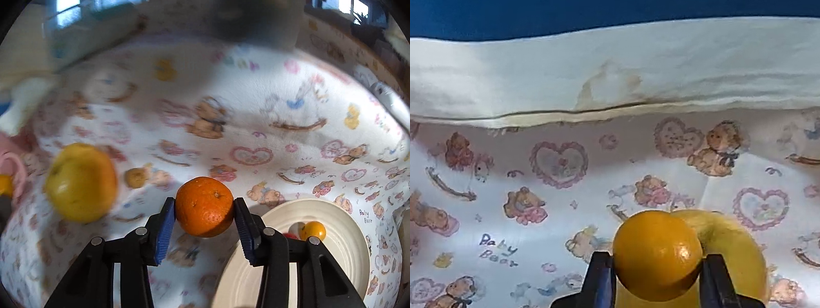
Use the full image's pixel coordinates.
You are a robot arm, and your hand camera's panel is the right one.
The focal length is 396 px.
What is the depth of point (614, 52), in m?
0.171
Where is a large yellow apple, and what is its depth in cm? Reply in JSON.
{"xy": [743, 259], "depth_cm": 18.9}
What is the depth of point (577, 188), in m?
0.248
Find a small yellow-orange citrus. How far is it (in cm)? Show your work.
Location: (659, 255)
Edges: (641, 299), (670, 214)
Span in the image = √((670 - 641)² + (299 - 214)²) = 90 px
Physical span ≈ 2.8 cm
Depth = focal length · physical span / span in the image = 396 · 2.8 / 90 = 12.3 cm
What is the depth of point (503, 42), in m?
0.170
